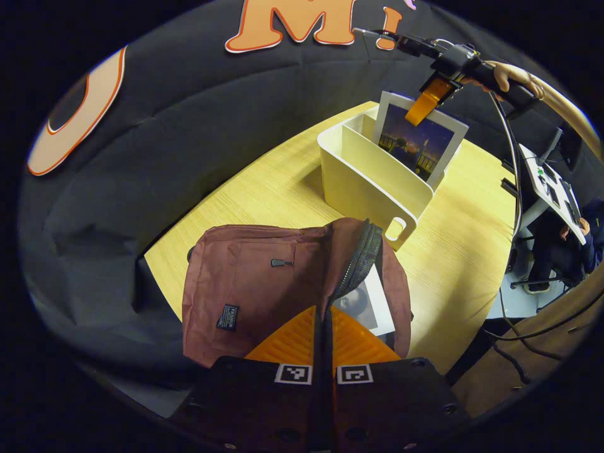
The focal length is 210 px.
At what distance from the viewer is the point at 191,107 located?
0.262 meters

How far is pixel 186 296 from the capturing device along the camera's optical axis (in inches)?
10.92

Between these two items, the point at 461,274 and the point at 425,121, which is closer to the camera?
the point at 425,121

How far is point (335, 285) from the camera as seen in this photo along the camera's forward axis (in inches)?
5.81

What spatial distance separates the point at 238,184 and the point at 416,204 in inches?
18.10

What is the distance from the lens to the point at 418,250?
39.2 centimetres

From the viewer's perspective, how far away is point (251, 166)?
1.885 feet

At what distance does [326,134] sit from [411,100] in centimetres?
17.5

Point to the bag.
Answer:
(268, 284)

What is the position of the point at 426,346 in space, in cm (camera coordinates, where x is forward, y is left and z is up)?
(27.8, -24.4, -27.3)

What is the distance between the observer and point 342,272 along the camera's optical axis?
0.504 ft

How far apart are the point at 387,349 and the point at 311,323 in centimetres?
5.2

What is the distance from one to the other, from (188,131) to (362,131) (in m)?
0.388

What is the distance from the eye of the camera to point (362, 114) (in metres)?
0.376

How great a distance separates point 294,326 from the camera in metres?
0.111

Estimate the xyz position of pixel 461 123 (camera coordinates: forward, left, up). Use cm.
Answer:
(19.8, -24.2, 18.6)

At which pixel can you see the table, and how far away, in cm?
(469, 245), 37.9 cm

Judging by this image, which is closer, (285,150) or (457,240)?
(457,240)

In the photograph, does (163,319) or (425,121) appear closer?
(425,121)

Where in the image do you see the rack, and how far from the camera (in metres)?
(371, 182), 0.305 metres
